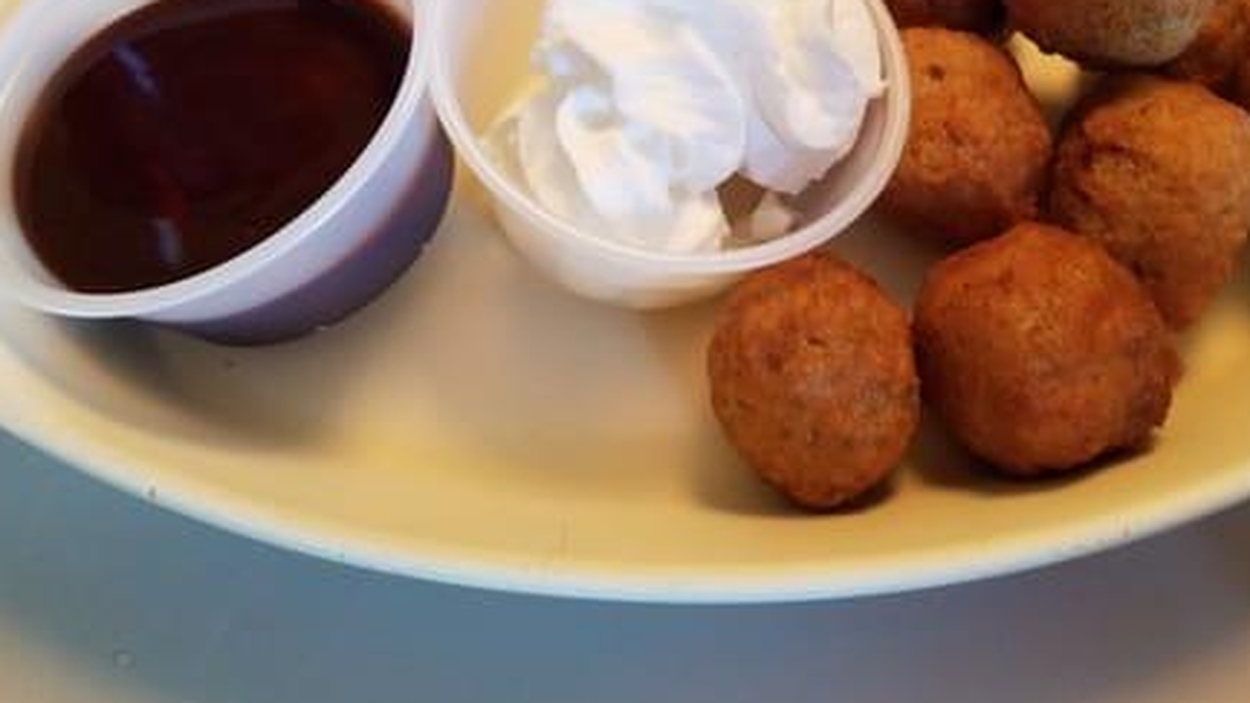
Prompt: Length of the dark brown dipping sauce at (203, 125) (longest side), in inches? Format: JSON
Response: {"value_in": 2.1}

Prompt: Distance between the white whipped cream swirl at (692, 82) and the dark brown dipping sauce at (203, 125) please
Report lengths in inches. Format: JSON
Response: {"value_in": 2.5}

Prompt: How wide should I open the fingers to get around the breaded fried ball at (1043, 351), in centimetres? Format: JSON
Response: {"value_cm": 3.2}

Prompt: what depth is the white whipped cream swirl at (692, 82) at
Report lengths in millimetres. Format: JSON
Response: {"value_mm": 283}

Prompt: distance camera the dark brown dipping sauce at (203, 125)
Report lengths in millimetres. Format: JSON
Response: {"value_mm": 293}

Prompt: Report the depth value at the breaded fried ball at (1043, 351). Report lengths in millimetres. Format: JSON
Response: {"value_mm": 268}

